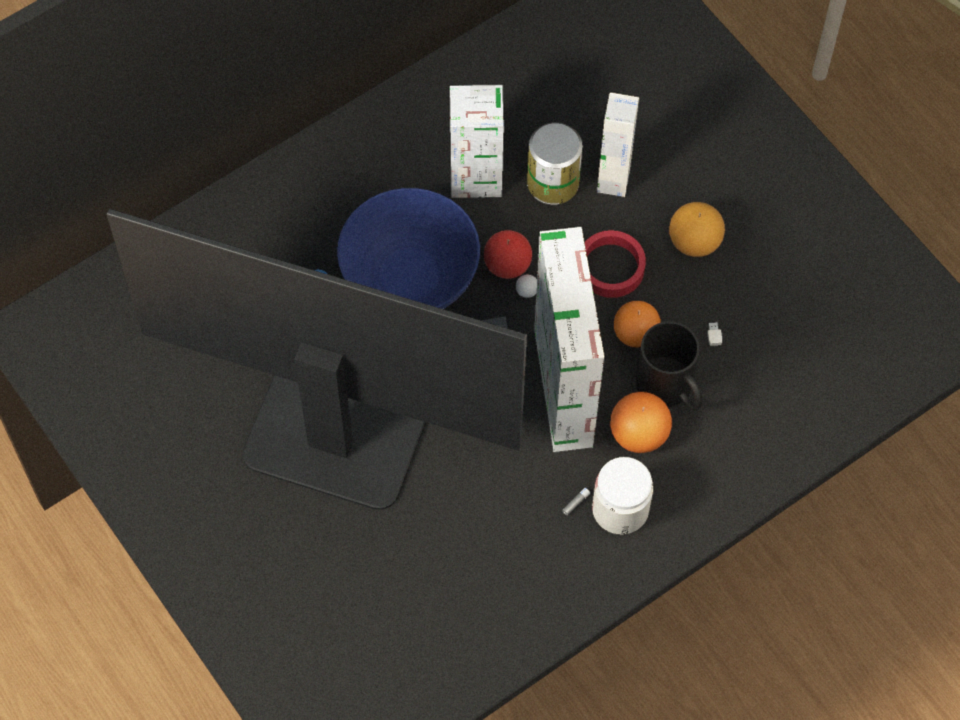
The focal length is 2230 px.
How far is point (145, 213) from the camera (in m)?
3.238
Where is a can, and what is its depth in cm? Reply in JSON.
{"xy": [554, 163], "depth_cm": 308.4}
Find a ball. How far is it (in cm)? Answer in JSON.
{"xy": [526, 286], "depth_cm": 309.0}
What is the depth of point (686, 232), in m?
3.092
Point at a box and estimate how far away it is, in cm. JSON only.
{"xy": [476, 140], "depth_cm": 304.5}
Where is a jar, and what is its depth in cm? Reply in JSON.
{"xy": [622, 495], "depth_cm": 288.1}
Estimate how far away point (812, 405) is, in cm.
304.6
